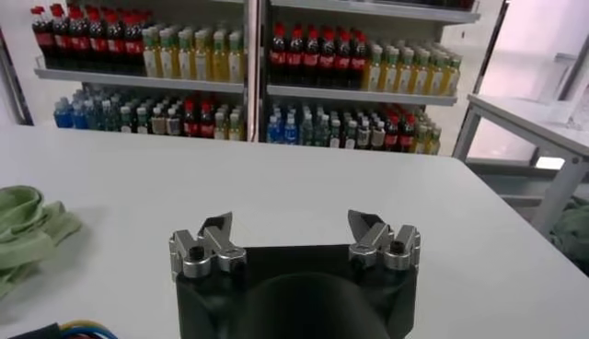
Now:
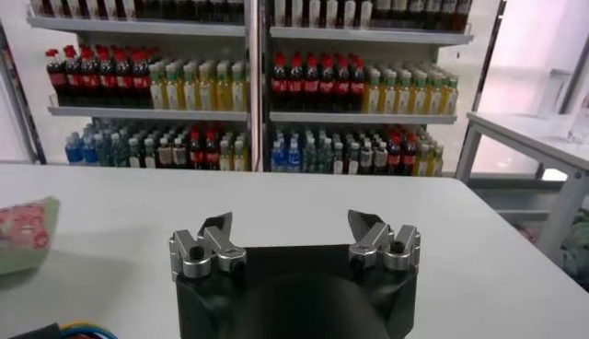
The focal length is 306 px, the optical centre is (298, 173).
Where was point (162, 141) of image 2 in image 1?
[155, 111]
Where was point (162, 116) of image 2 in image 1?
[155, 84]
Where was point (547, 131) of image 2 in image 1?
[547, 116]
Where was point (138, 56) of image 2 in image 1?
[131, 19]
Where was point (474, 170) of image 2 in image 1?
[470, 155]
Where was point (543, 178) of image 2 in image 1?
[537, 165]
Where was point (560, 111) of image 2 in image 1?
[561, 98]
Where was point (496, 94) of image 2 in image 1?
[498, 77]
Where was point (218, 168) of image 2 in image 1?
[212, 138]
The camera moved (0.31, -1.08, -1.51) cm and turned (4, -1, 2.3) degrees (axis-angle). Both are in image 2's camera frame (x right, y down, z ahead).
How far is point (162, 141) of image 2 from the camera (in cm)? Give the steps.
In image 1: (155, 111)
Lens distortion: small
Without the rotation = (155, 111) rotated by (-4, 1, -2.3) degrees = (161, 139)
Disparity in y = 139 - 141 = -2 px, too small to triangulate
Depth by eye ≈ 143.7 cm
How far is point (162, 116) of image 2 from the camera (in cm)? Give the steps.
In image 1: (155, 84)
Lens distortion: small
Without the rotation = (155, 84) rotated by (-4, 1, -2.3) degrees = (161, 113)
Disparity in y = 113 - 116 = -3 px, too small to triangulate
Depth by eye ≈ 136.7 cm
